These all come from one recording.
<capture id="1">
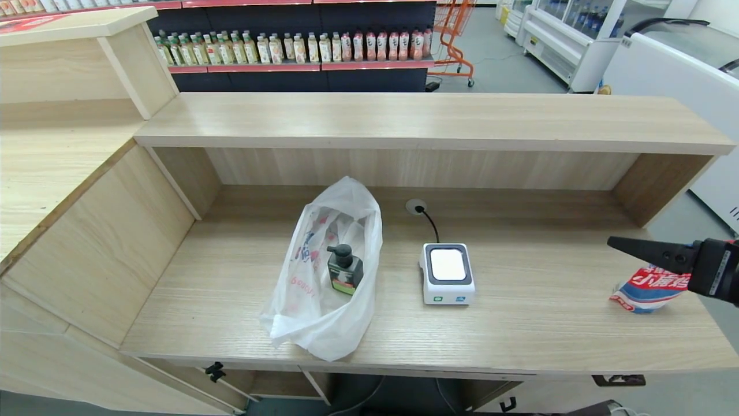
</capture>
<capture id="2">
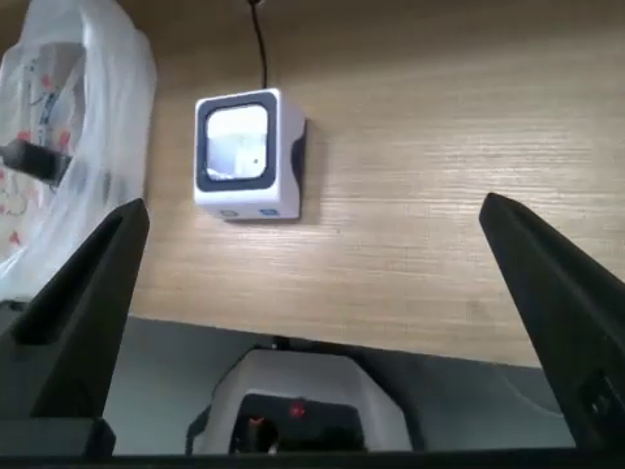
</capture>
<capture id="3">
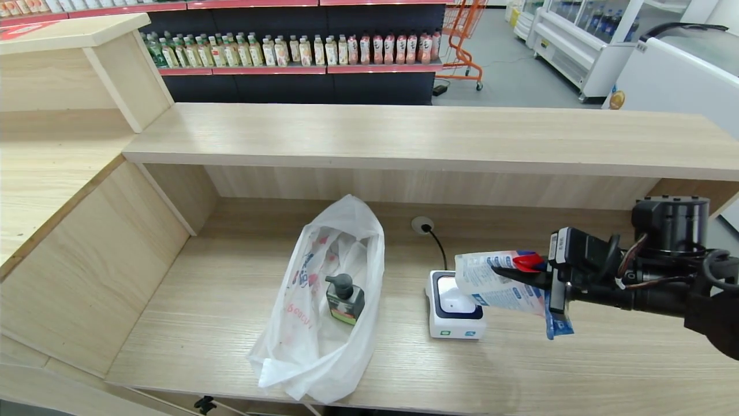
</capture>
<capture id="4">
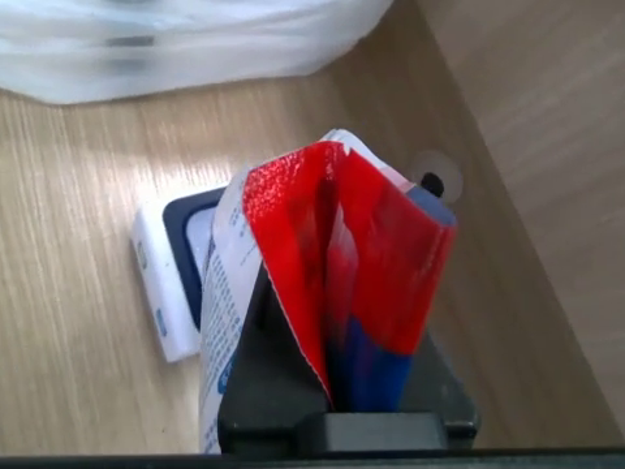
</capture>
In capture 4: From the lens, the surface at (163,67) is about 312 mm away.
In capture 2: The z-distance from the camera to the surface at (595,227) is 327 mm.
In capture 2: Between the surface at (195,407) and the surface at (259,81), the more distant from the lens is the surface at (195,407).
